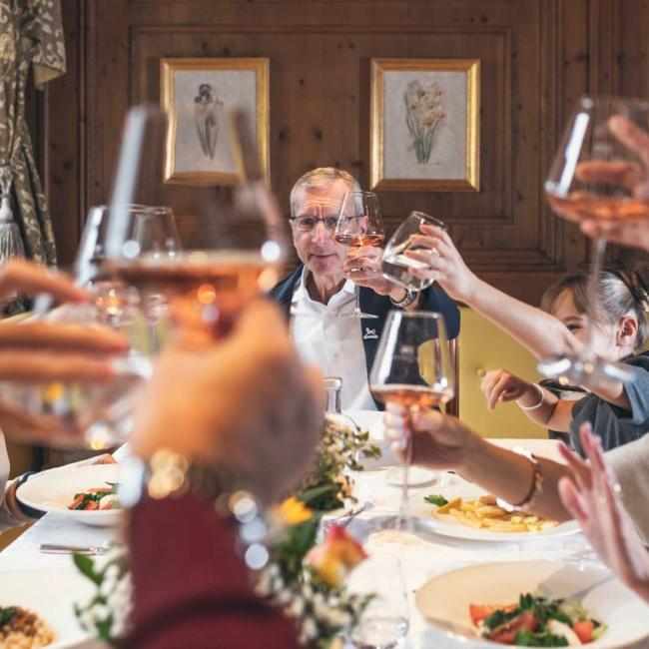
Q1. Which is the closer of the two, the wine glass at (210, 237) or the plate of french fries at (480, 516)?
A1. Going with the wine glass.

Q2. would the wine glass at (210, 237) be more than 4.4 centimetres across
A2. Yes

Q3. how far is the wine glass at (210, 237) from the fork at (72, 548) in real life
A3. Somewhere around 81.7 centimetres.

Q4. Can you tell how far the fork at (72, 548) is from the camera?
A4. That's 170.8 centimetres.

